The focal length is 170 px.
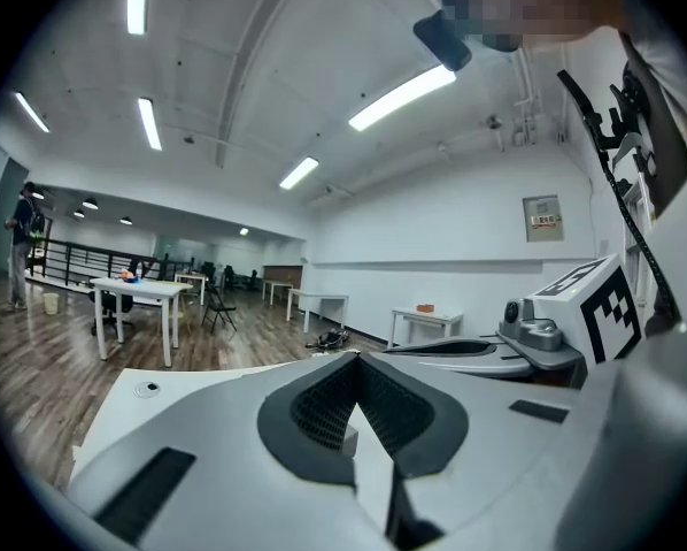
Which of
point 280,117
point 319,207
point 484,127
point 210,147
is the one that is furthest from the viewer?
point 319,207

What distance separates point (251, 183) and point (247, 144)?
4.145 feet

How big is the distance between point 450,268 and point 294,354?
2.43 metres

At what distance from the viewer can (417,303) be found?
2.52 m

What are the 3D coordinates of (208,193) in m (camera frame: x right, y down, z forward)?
(-3.125, -1.827, 3.228)

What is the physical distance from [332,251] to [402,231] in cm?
191.6

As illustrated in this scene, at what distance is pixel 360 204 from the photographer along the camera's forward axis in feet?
11.81

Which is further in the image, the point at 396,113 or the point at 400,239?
the point at 400,239

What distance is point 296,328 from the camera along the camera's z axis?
3345mm

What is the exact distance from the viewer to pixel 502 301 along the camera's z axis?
63.87 inches

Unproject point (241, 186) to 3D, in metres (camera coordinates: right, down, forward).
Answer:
(-2.542, -2.155, 3.701)

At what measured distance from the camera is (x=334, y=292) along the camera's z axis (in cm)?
407.5

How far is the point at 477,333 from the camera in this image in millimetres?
1819

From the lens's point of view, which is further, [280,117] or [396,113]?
[280,117]

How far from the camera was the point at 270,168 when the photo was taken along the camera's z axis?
3.44 m

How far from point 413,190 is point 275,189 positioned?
3546 mm

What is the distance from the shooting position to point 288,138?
254.7cm

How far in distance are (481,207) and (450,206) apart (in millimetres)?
446

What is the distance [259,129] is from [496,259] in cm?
415.4

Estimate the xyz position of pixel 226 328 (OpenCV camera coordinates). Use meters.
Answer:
(-1.995, 0.911, 2.642)

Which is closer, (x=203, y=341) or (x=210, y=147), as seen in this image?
(x=203, y=341)

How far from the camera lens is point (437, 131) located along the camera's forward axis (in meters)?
1.85

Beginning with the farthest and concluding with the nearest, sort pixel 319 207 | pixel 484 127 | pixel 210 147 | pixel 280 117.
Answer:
pixel 319 207 → pixel 210 147 → pixel 280 117 → pixel 484 127
